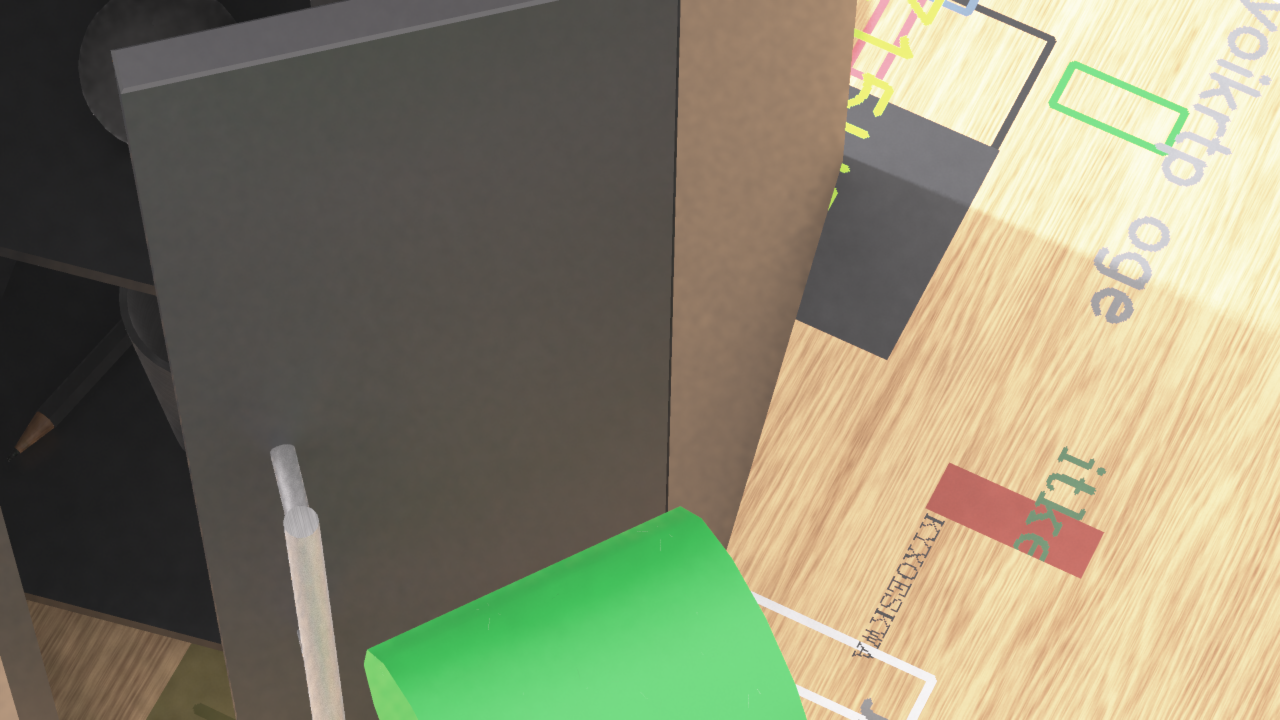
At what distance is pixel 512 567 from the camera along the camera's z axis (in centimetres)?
158.9

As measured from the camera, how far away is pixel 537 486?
153.7cm

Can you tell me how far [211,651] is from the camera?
1.84m

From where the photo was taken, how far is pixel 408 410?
1.46 m

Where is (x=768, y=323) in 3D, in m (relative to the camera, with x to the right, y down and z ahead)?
(0.049, -0.014, 1.801)

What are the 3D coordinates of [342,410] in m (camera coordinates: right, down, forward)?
(-0.092, 0.016, 1.452)

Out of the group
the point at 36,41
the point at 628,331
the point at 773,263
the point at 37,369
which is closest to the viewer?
the point at 628,331

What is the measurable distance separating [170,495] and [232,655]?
0.28 meters

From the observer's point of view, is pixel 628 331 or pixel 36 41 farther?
pixel 36 41

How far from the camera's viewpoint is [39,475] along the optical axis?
1869 mm

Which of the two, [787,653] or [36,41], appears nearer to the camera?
[36,41]

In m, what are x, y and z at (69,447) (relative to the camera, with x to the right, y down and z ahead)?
(-0.227, 0.035, 1.875)

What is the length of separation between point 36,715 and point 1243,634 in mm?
490

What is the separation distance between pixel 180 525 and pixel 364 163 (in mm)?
563

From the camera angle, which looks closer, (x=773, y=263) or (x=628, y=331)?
(x=628, y=331)

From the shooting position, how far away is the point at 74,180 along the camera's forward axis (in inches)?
62.41

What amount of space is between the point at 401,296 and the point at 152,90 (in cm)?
16.1

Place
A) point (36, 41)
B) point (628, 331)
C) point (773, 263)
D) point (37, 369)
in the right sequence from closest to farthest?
1. point (628, 331)
2. point (36, 41)
3. point (773, 263)
4. point (37, 369)

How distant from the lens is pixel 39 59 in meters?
1.61

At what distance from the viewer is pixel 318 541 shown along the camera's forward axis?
1.45m

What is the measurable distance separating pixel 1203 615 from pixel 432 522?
1.404ft

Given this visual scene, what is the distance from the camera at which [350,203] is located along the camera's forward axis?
1338mm

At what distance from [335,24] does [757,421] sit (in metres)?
0.62
